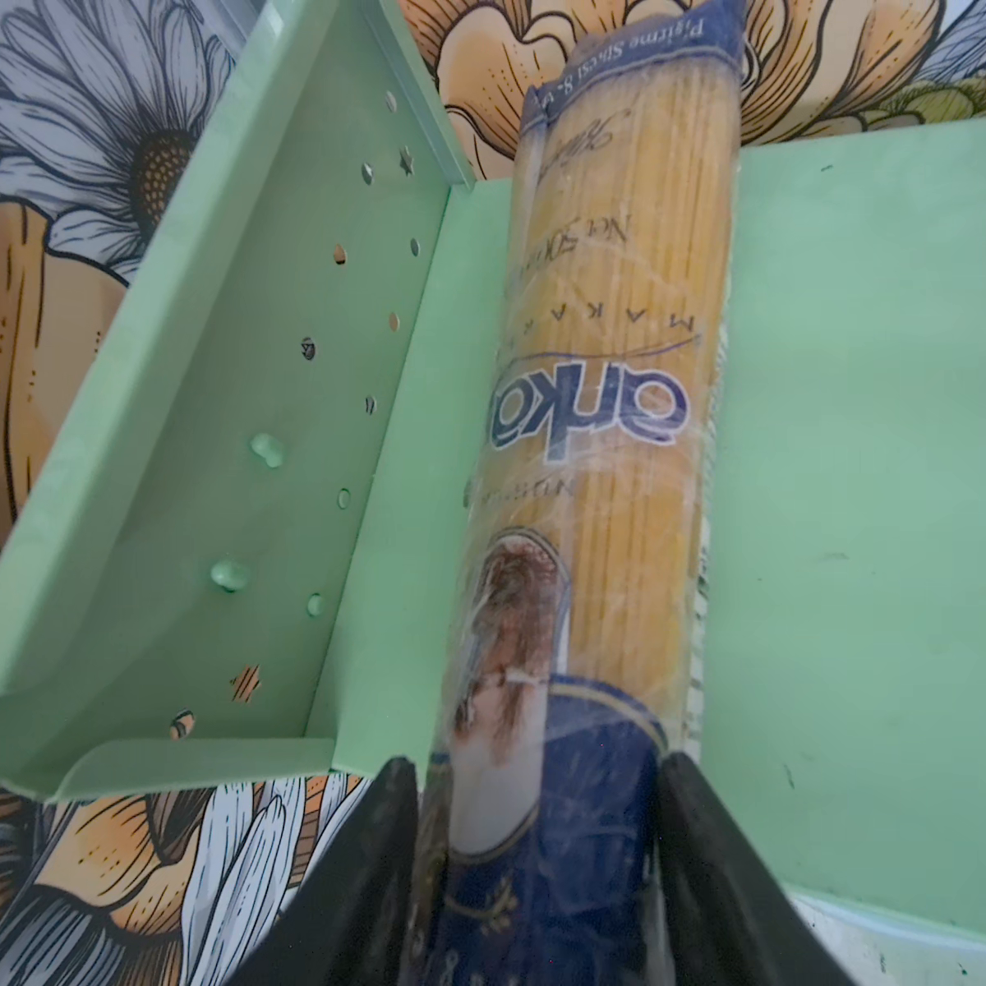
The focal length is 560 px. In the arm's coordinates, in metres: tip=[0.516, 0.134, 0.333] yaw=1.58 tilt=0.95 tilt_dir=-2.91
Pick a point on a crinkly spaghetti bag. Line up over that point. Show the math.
Crinkly spaghetti bag: at (614, 384)
Spot straight below the gripper: (533, 795)
Gap right in the picture ~ 0.020 m
Gap up in the picture ~ 0.071 m
Picture right, in the arm's axes = (cos(yaw), sin(yaw)) = (cos(1.58), sin(1.58)) = (-0.009, 1.000)
Picture up, in the arm's axes = (-sin(yaw), cos(yaw)) = (-1.000, -0.009)
Move = gap right * picture right + gap up * picture up = 0.020 * (-0.009, 1.000) + 0.071 * (-1.000, -0.009) = (-0.071, 0.019) m
Goal = tip + move = (0.516, 0.134) + (-0.071, 0.019) = (0.445, 0.153) m
Distance to move = sqrt((-0.071)**2 + 0.019**2) = 0.073 m
Lined up already (within 0.02 m)? 0.073 >= 0.02, so no
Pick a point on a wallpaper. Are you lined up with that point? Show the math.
Wallpaper: at (836, 68)
Spot straight below the gripper: (533, 795)
Gap right in the picture ~ 0.118 m
Gap up in the picture ~ 0.262 m
Picture right, in the arm's axes = (cos(yaw), sin(yaw)) = (cos(1.58), sin(1.58)) = (-0.009, 1.000)
Picture up, in the arm's axes = (-sin(yaw), cos(yaw)) = (-1.000, -0.009)
Move = gap right * picture right + gap up * picture up = 0.118 * (-0.009, 1.000) + 0.262 * (-1.000, -0.009) = (-0.263, 0.116) m
Goal = tip + move = (0.516, 0.134) + (-0.263, 0.116) = (0.253, 0.250) m
Distance to move = sqrt((-0.263)**2 + 0.116**2) = 0.287 m
Lined up (within 0.02 m)? 0.287 >= 0.02, so no
